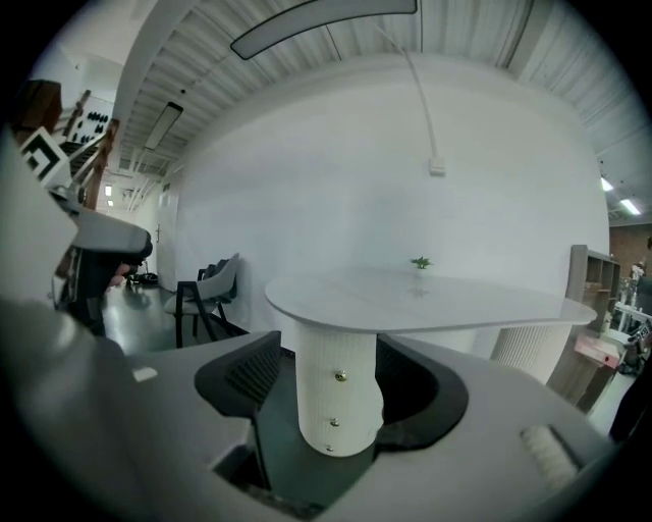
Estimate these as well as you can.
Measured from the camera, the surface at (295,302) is 283 mm away.
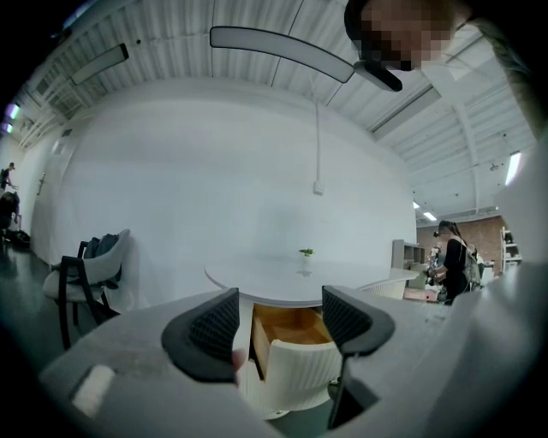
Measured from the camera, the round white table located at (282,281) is 359 mm away.
